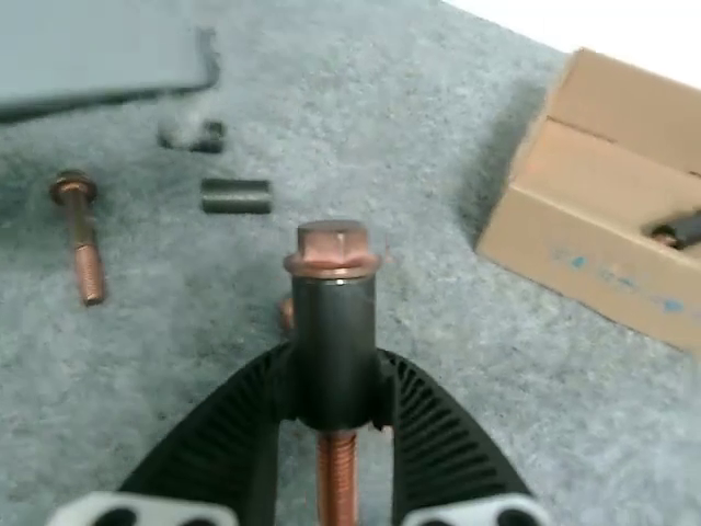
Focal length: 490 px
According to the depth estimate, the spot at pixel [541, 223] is 226 millimetres from the camera.
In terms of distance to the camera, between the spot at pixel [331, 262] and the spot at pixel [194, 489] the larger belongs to the spot at pixel [331, 262].
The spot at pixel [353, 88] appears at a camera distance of 345 millimetres.
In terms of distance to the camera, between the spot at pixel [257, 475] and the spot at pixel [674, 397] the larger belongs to the spot at pixel [674, 397].
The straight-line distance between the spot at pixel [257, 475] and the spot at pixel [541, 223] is 182 millimetres.
